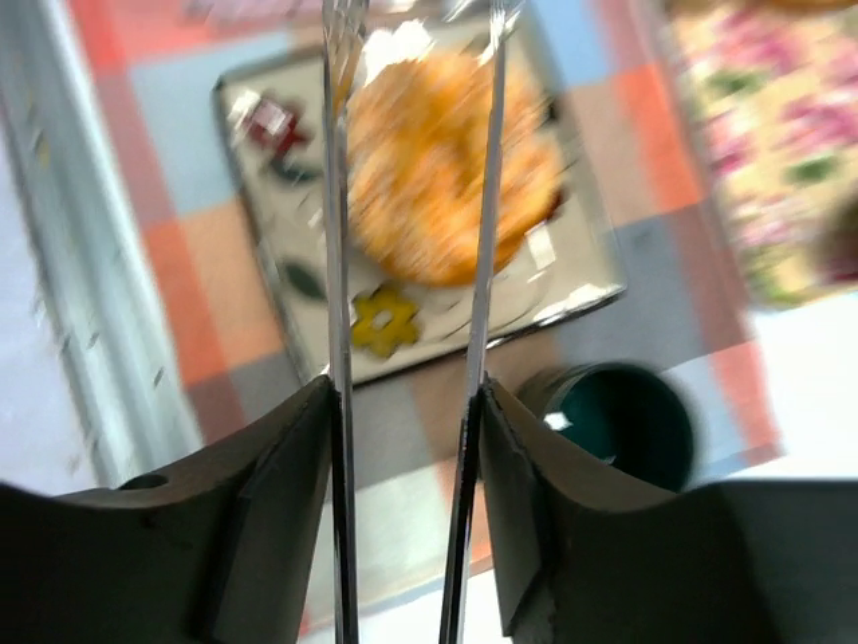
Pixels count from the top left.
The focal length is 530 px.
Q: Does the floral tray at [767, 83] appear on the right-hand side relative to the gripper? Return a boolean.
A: true
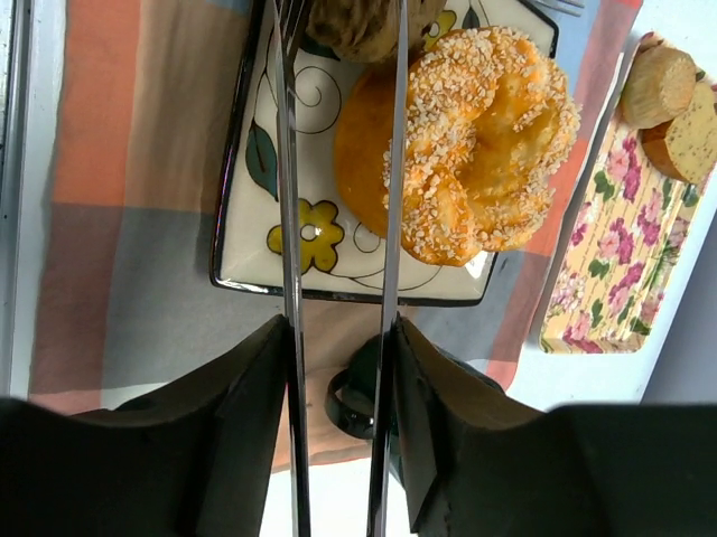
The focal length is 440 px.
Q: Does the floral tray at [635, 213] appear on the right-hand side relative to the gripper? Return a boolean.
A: true
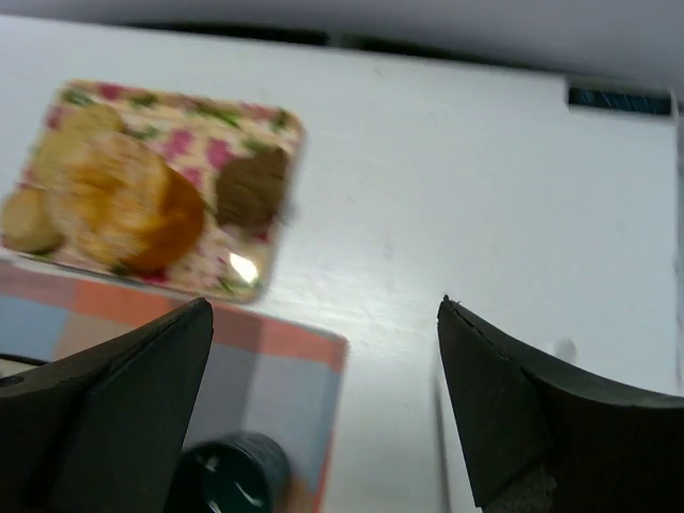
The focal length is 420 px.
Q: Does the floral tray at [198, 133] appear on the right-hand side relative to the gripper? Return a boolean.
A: false
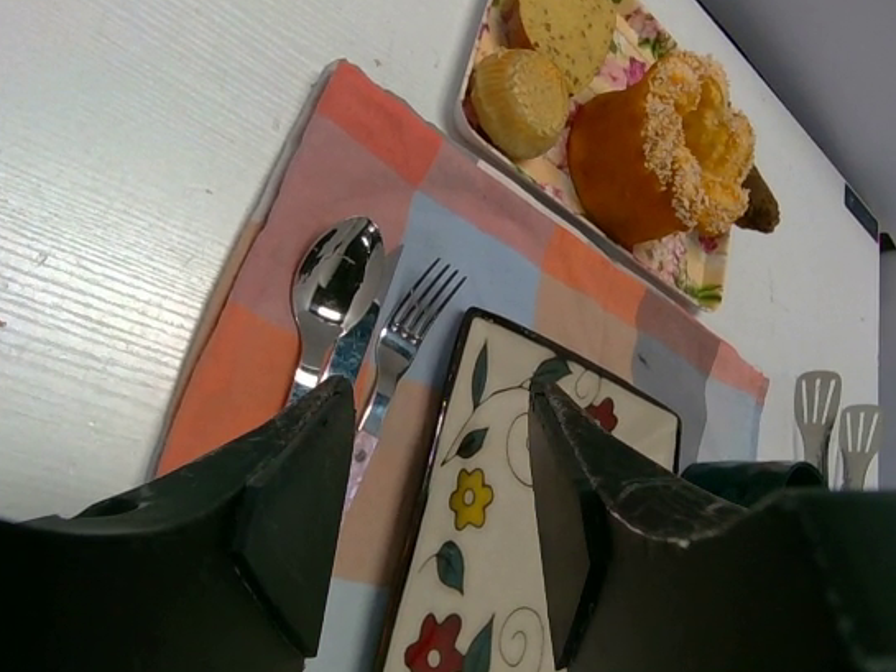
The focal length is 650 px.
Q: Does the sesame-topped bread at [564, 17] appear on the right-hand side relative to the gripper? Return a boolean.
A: true
